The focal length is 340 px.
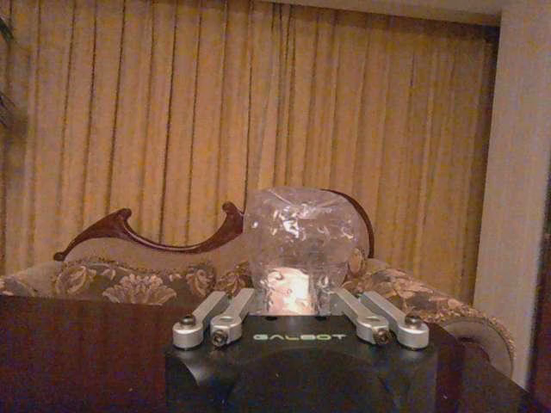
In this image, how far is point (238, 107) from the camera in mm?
2302

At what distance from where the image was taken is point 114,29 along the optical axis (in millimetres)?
2245

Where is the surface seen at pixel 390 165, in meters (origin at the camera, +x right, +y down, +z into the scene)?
(0.851, -0.308, 2.410)

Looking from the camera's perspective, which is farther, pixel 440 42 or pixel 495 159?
pixel 440 42

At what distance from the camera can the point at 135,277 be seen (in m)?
1.57

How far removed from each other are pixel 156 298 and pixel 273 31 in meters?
1.89

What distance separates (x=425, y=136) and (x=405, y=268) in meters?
0.97

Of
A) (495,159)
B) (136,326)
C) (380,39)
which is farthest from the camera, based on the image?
(380,39)

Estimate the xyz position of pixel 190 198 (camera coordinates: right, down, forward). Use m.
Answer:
(-0.563, -0.071, 2.344)

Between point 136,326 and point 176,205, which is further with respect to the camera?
point 176,205

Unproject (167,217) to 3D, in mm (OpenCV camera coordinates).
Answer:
(-725, 61, 2343)

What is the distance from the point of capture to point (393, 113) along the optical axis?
2.40m

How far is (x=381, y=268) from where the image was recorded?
160.6cm

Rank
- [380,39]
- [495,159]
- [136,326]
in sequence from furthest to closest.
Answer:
[380,39] > [495,159] > [136,326]

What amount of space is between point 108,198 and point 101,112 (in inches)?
23.03

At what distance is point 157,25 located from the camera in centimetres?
226.5

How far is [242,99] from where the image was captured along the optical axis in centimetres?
230.5

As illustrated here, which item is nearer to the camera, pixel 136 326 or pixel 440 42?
pixel 136 326

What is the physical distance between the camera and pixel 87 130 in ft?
7.44

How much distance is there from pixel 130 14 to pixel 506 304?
291.4 centimetres

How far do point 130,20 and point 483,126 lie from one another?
2578mm

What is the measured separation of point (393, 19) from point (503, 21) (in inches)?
26.68

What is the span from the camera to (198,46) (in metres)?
2.29
